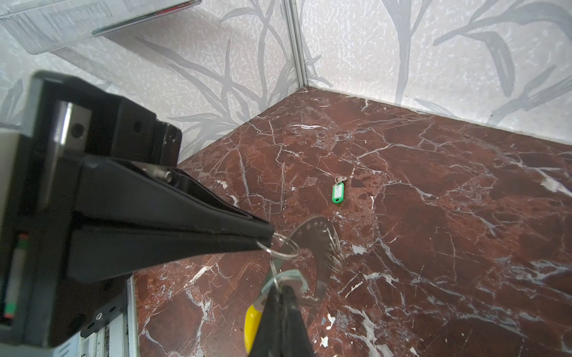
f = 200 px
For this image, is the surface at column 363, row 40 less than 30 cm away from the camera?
no
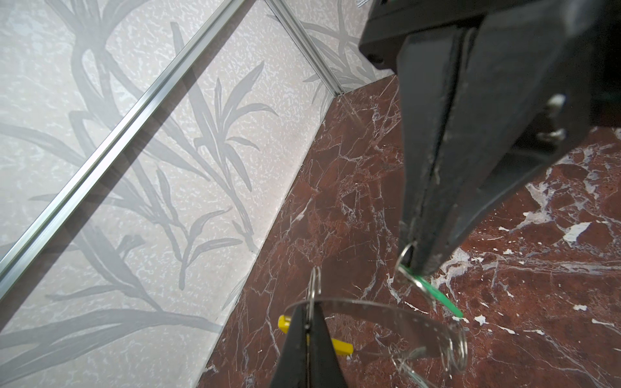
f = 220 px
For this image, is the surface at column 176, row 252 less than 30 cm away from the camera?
no
